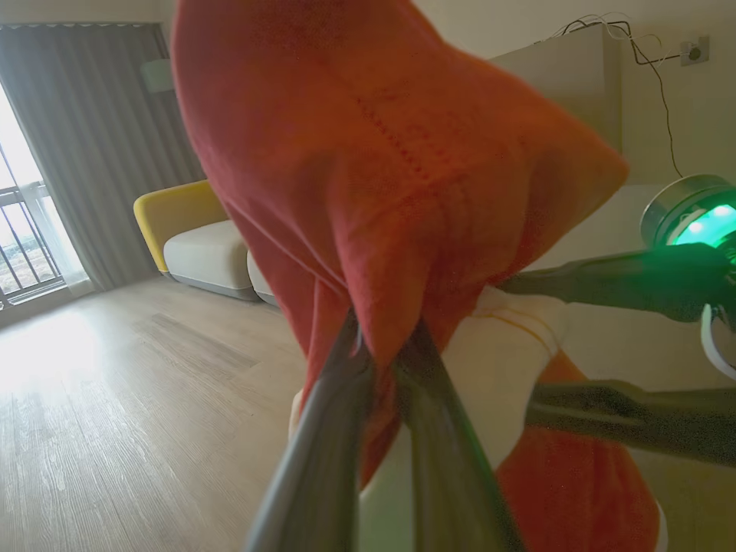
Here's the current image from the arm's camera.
Which is further off, point (125,353) or point (671,266)? point (125,353)
How far from the camera would you say point (54,353) is? 2.04 m
Distance from point (21,150) to point (67,116)? 0.43 m
Has point (21,150) got more than 5 m of space between it and the camera? no
distance from camera to point (132,134)? 3.37 m
Would you say point (46,61) sits under 2 m away from the camera? no
From the camera, how far is point (67,116)? 3.04 m
